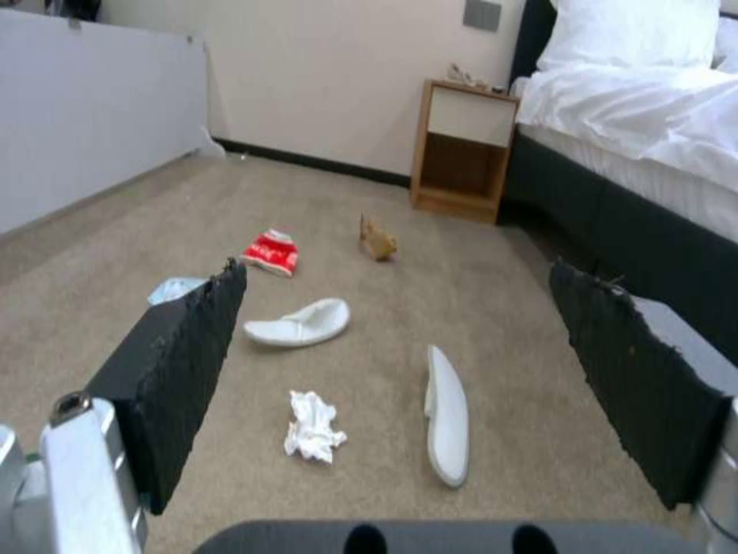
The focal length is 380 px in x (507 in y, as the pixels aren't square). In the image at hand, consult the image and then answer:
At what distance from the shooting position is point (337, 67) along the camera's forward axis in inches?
75.25

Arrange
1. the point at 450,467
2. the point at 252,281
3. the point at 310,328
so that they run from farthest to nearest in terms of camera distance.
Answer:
the point at 252,281 → the point at 310,328 → the point at 450,467

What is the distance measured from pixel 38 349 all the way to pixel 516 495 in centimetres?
88.9

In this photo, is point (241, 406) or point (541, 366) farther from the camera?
point (541, 366)

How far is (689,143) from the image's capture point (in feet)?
2.362

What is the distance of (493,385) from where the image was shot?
84.5cm

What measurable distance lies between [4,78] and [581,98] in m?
1.570

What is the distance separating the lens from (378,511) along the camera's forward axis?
0.562 m

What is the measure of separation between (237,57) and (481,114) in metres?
1.248

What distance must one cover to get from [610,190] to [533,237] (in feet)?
2.262

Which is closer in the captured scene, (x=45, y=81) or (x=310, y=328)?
(x=310, y=328)

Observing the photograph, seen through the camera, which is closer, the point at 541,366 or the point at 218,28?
the point at 541,366

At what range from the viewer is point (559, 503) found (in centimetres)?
62.2

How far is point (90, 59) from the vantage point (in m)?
1.181

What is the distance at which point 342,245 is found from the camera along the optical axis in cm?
132.4

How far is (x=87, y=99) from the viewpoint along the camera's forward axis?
46.50 inches

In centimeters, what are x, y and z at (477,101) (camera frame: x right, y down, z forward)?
(46.8, -57.8, 163.0)

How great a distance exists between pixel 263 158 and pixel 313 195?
0.548 metres

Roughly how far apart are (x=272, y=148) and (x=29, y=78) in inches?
44.31

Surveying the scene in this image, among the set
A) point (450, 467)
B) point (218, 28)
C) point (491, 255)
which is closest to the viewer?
point (450, 467)

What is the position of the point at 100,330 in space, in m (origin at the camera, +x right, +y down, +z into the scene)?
(-0.560, 0.080, 0.770)

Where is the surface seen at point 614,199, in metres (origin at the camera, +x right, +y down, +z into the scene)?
(0.652, -0.158, 0.995)

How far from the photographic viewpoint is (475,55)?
1.869 meters
